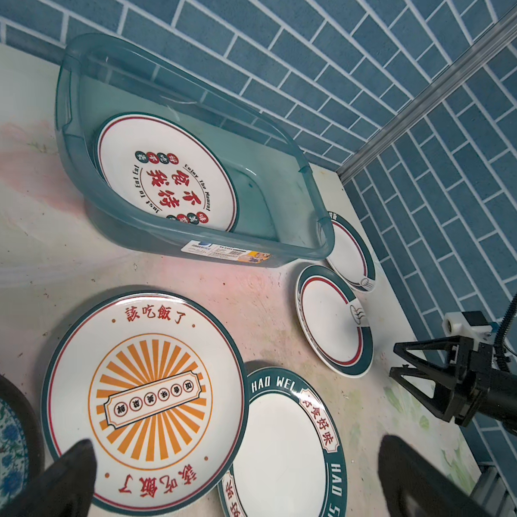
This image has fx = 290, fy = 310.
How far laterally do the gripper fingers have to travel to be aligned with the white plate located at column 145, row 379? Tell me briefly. Just about 88 mm left.
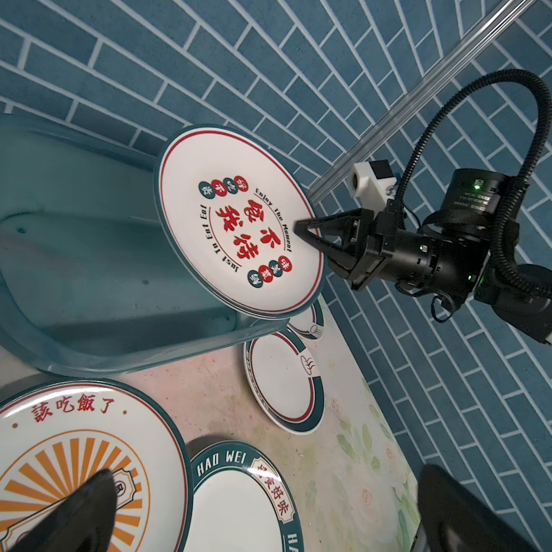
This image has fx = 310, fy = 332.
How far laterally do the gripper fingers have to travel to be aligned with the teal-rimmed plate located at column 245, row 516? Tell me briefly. Just about 25 mm left.
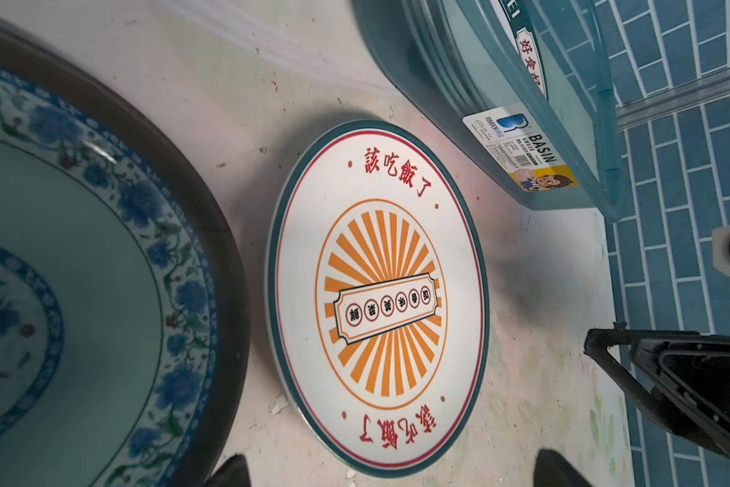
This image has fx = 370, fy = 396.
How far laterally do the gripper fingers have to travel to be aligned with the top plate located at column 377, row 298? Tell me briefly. Just about 9 mm left.
